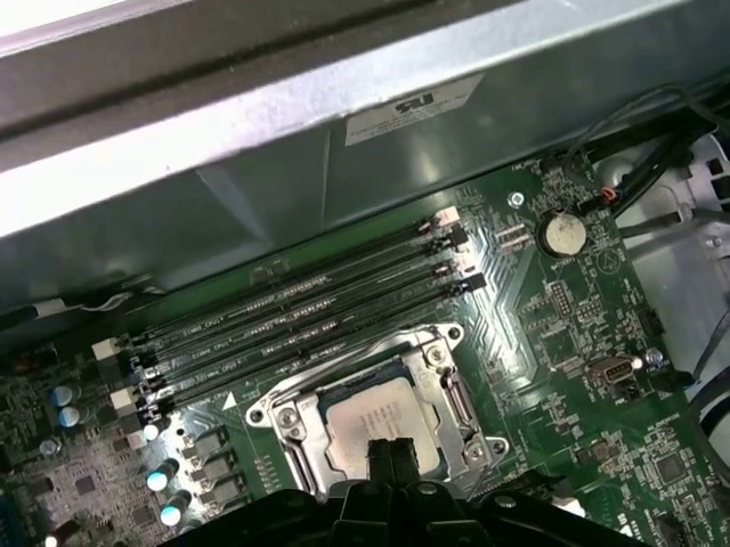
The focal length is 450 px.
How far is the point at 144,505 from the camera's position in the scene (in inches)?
7.47

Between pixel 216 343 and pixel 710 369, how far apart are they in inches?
9.78

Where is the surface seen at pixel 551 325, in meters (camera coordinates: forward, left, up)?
(0.214, -0.089, -0.022)

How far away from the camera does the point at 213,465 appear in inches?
7.38

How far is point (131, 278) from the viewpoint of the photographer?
0.528ft

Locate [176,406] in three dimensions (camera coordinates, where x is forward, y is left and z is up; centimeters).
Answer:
(19.2, 8.0, -5.4)

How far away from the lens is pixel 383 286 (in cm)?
20.4

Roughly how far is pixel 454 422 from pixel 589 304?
0.087 metres

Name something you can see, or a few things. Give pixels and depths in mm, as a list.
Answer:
- coin battery (562, 235): 211 mm
- green motherboard (549, 341): 213 mm
- socket (366, 416): 194 mm

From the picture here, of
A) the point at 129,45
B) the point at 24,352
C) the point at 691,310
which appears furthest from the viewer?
the point at 691,310

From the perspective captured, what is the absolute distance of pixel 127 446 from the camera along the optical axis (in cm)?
19.0

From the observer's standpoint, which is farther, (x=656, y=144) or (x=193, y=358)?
(x=656, y=144)

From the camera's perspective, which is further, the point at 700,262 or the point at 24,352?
the point at 700,262

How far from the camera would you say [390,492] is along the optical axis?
0.106 m

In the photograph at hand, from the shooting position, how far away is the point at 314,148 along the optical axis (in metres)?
0.097

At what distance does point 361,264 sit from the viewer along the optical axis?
0.669ft

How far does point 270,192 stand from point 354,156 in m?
0.023

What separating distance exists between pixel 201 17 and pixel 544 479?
216 mm
